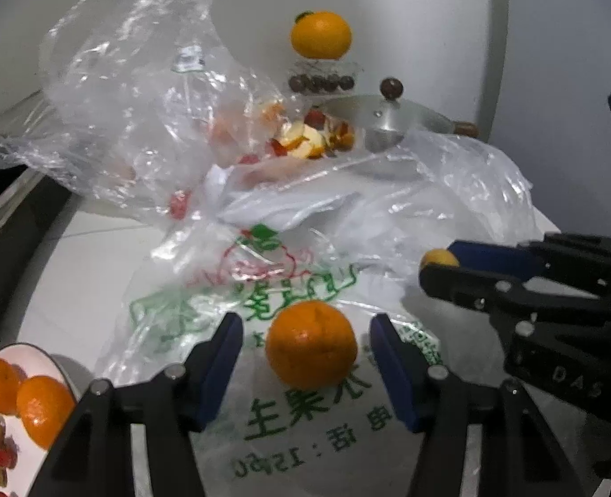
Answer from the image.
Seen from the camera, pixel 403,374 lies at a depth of 7.7 cm.
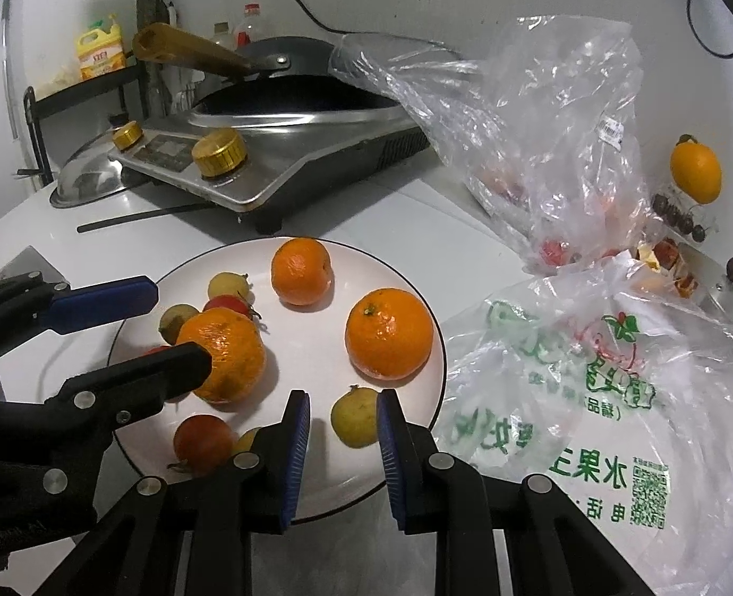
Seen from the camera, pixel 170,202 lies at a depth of 31.4 cm.
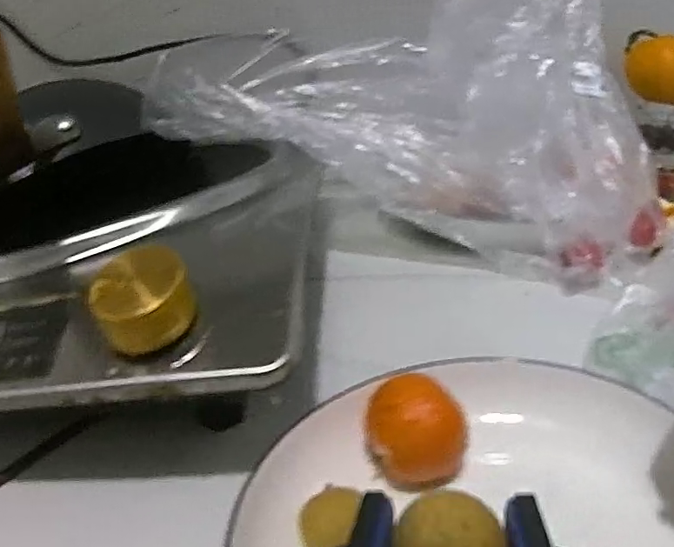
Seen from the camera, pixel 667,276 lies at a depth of 26.2 cm.
